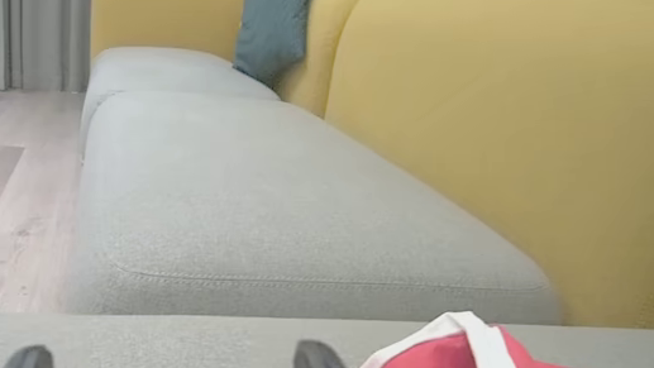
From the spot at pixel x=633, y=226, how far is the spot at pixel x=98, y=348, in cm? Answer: approximately 61.8 cm
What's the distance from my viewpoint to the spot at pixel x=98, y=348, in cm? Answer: approximately 38.9 cm
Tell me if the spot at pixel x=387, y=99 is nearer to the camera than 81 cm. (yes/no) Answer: no
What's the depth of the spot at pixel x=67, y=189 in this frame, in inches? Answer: approximately 73.7 in
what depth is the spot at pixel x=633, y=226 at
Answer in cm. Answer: approximately 77.4 cm
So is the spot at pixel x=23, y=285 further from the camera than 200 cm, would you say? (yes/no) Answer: no
